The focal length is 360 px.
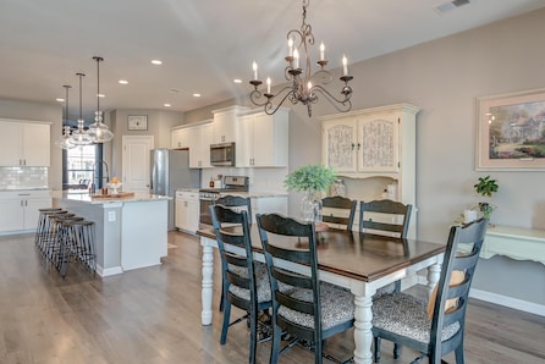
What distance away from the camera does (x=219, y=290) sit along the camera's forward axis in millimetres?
3793

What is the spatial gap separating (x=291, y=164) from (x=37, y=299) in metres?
3.59

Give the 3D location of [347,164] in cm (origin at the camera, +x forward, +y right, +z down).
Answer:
(438, 94, -23)

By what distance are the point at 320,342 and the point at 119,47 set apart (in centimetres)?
390

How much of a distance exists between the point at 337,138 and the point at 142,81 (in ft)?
11.0

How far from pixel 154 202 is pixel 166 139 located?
390 cm

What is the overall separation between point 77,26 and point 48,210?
3.69 m

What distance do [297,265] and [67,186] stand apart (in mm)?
10445

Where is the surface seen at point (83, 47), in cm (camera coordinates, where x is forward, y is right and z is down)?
(423, -218, -157)

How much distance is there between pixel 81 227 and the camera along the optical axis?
203 inches

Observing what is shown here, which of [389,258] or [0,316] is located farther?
[0,316]

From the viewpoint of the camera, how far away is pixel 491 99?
3.33m

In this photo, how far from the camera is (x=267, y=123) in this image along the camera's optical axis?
5717mm

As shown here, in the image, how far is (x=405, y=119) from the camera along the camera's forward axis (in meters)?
3.80

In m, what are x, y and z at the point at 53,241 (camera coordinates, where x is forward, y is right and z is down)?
(6.06, -3.54, 0.95)

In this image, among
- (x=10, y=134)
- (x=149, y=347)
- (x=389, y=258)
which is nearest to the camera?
(x=389, y=258)

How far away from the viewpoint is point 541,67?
3023mm

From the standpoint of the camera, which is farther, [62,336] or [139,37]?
[139,37]

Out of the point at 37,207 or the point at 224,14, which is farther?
the point at 37,207

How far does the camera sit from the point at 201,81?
18.9 ft

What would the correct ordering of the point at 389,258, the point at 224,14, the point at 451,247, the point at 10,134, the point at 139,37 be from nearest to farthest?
the point at 451,247
the point at 389,258
the point at 224,14
the point at 139,37
the point at 10,134

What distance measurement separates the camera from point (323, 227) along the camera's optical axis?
2.83m

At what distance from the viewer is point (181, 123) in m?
8.70
